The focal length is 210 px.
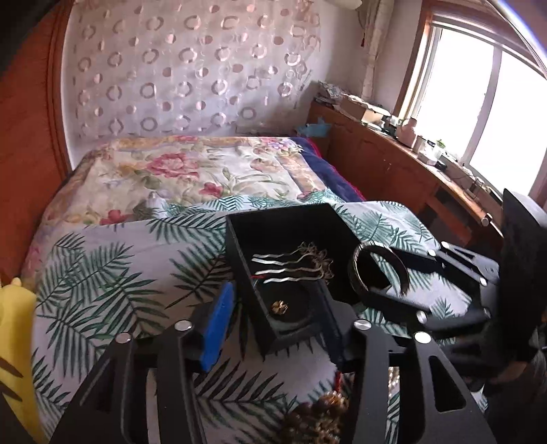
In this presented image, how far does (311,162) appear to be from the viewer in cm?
115.2

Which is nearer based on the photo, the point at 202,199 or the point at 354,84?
the point at 202,199

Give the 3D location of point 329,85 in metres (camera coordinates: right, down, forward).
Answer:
(0.560, -1.454, 1.662)

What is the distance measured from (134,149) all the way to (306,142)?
43.14 inches

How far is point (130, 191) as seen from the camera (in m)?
0.681

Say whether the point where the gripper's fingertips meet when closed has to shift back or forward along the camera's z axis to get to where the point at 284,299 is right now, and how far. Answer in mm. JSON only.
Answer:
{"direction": "forward", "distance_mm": 74}

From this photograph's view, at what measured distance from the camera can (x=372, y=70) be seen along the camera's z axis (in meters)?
1.394

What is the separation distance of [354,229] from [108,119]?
2054mm

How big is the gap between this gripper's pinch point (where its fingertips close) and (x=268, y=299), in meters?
0.077

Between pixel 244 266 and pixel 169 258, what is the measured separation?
10.8cm

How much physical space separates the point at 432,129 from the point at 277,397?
205.0 centimetres

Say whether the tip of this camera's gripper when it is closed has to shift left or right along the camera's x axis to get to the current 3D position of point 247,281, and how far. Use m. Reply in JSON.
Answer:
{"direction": "left", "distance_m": 0.020}

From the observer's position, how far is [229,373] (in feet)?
0.477

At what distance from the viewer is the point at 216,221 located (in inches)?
10.65

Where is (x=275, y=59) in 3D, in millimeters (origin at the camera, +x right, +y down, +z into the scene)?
(23, -1548, 1407)

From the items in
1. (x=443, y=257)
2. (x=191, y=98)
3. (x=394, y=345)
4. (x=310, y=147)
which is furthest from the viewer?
(x=191, y=98)

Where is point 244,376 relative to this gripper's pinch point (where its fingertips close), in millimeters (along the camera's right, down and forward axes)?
(-24, 87, 16)

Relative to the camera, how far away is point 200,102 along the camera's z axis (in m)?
1.510

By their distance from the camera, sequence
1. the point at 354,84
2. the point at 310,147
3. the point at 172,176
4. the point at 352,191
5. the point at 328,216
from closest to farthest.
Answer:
the point at 328,216, the point at 172,176, the point at 352,191, the point at 310,147, the point at 354,84

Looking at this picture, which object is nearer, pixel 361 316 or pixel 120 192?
pixel 361 316

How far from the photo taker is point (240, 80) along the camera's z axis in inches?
58.60

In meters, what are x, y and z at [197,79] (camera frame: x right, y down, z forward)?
(-0.642, -1.292, 1.342)

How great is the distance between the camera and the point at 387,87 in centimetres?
141.1

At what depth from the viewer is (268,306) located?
19.6cm

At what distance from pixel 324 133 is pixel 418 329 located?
6.171 feet

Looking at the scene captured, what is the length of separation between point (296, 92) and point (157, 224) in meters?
2.035
